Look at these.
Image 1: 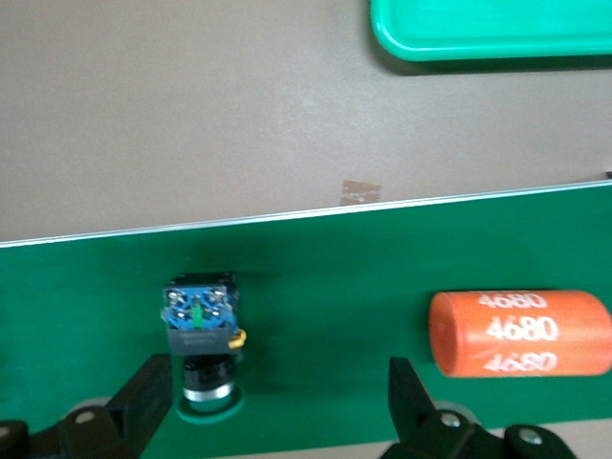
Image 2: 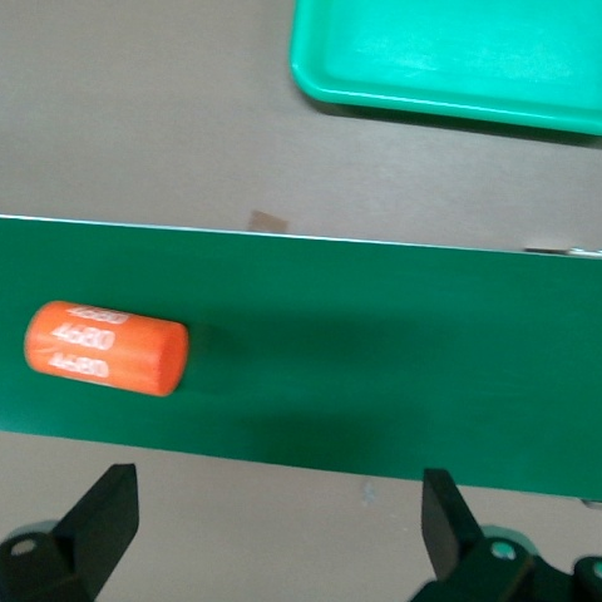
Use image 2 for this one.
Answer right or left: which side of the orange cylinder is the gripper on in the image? Right.
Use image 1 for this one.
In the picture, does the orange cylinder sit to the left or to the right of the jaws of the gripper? Right.
